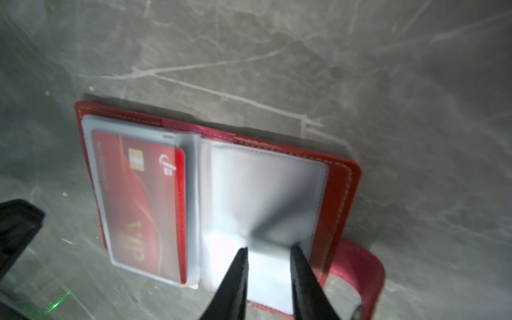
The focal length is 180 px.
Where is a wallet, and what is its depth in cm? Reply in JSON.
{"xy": [200, 191], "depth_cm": 9.8}
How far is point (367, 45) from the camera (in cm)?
6.6
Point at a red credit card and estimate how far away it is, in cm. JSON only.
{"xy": [141, 168], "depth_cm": 9.5}
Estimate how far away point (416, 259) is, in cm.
8.5
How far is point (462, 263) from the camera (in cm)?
8.0
